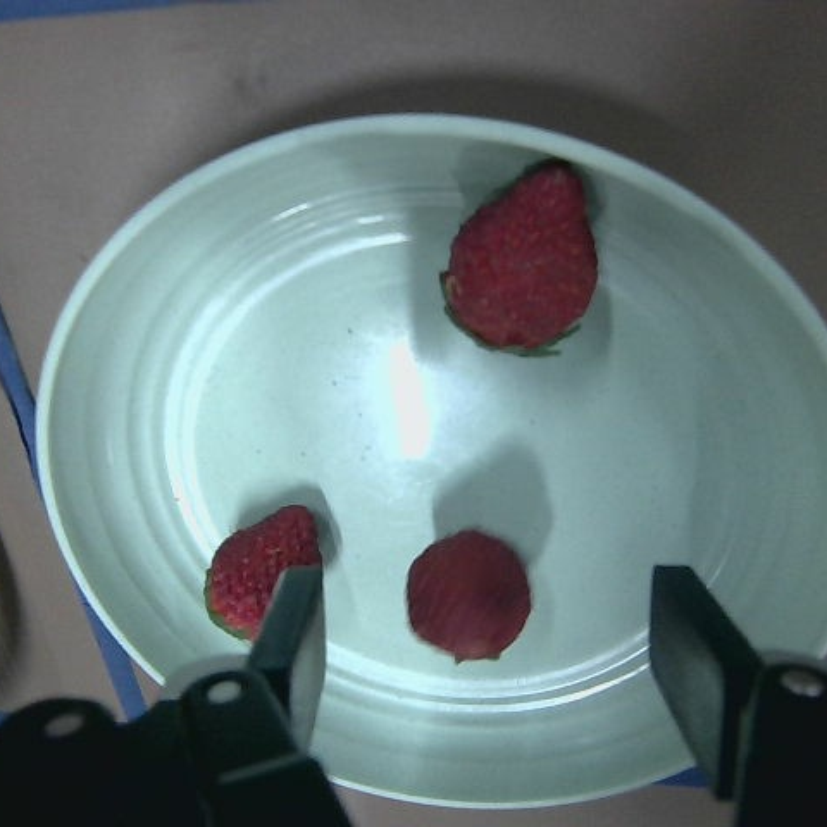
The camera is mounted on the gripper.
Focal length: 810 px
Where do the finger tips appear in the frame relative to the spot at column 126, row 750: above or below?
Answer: above
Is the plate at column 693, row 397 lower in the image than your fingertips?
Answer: no
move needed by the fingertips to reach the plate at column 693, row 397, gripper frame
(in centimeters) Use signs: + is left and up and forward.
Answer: [-4.7, 3.6, 3.2]
